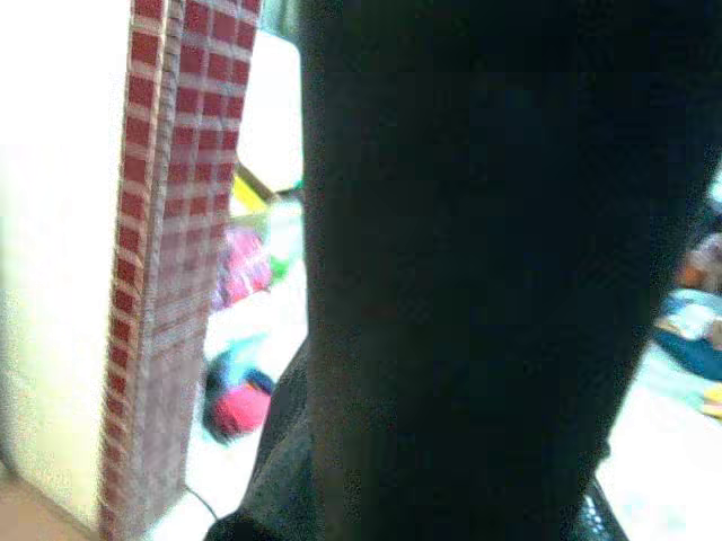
- Depth order question: does point 221,28 come after the thick dark handle @ 474,258 going away from the camera? Answer yes or no.
- yes
- Depth estimate for point 160,414, please.
- roughly 777 millimetres
- Is point 138,512 more distant from the camera than 2000 millimetres? Answer yes or no.
- no
